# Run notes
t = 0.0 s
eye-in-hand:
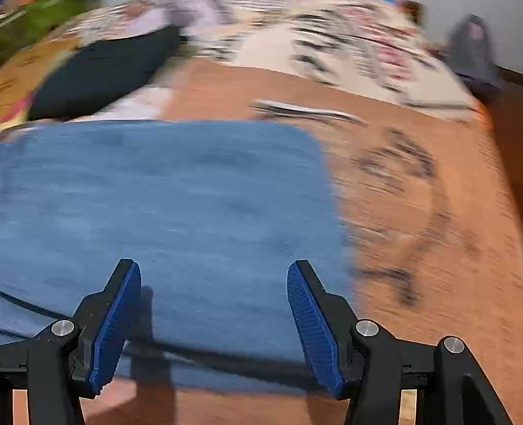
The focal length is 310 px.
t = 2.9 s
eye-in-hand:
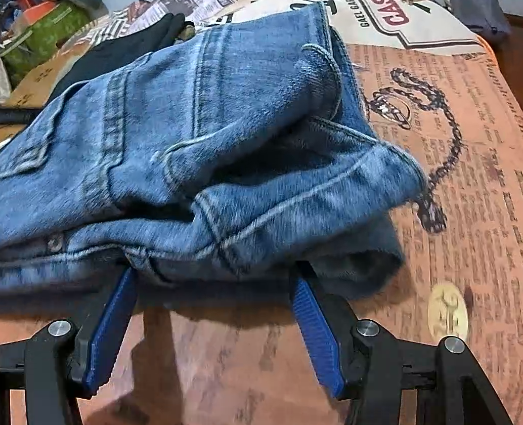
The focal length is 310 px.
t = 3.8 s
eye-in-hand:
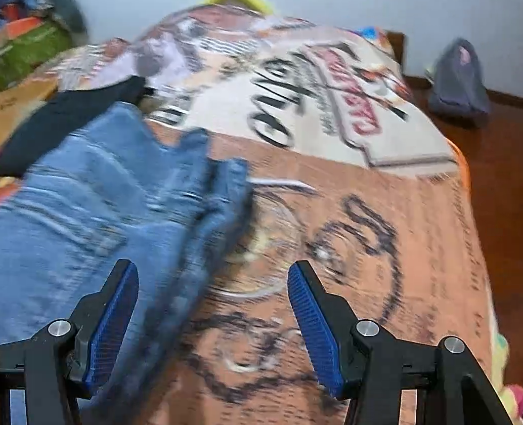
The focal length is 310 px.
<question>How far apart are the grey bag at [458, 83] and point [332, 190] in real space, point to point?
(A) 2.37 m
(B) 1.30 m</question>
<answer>B</answer>
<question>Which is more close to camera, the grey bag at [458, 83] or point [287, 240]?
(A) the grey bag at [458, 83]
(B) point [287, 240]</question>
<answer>B</answer>
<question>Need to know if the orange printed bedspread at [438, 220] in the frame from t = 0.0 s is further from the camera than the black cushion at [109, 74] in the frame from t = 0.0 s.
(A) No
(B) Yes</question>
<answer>A</answer>
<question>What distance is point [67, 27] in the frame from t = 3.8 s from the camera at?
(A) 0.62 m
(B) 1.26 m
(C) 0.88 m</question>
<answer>B</answer>
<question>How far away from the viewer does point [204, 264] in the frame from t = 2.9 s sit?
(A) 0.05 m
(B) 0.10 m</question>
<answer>B</answer>
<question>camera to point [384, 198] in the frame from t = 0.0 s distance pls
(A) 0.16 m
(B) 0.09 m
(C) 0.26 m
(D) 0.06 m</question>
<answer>C</answer>
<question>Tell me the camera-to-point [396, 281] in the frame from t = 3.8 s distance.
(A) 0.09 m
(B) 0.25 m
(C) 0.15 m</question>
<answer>B</answer>
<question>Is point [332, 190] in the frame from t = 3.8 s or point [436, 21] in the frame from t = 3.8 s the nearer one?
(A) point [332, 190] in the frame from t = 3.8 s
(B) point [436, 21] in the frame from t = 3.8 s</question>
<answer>A</answer>
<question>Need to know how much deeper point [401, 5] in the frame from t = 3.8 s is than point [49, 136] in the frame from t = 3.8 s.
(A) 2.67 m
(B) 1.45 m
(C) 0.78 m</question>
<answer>C</answer>
